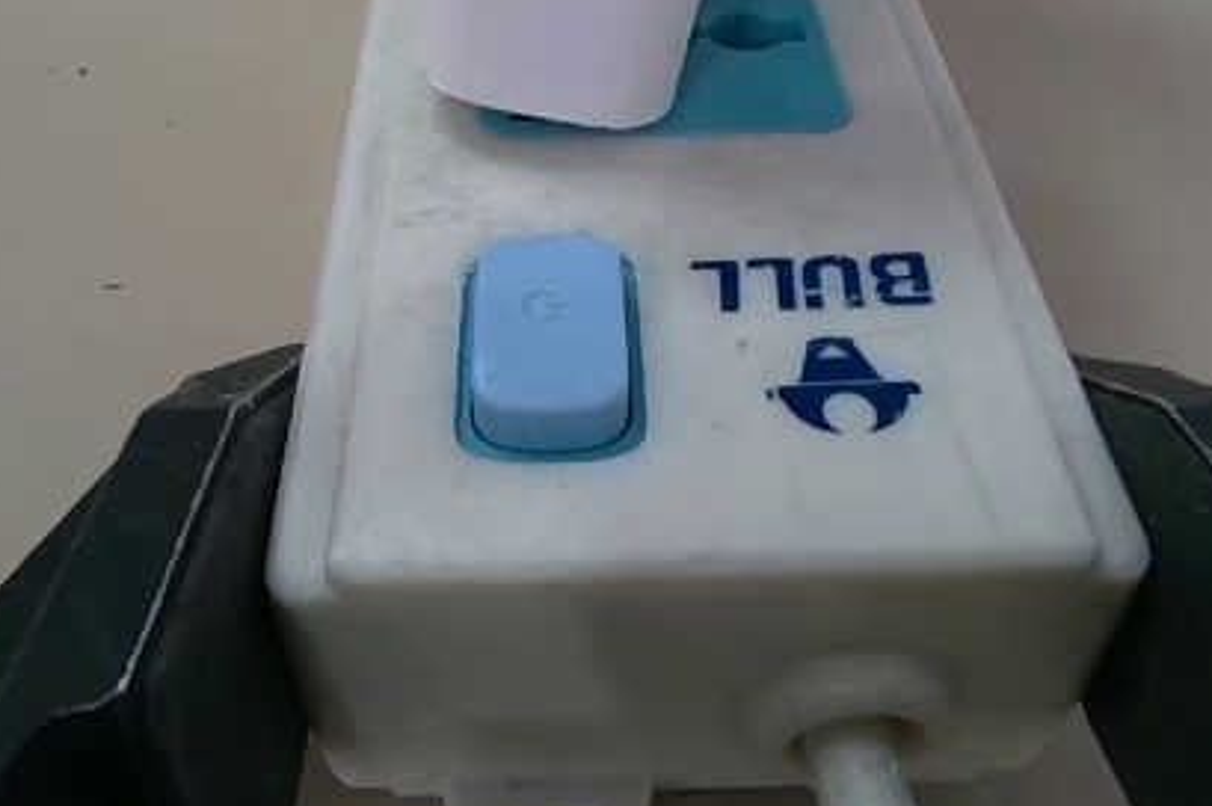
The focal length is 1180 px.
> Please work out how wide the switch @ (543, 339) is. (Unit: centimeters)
Maybe 1.2 cm.
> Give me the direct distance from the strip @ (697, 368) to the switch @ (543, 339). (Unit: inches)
Estimated: 0.4 in.
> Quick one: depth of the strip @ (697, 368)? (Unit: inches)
3.2 in, roughly.
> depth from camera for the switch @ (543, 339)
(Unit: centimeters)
I'd estimate 7.8 cm.
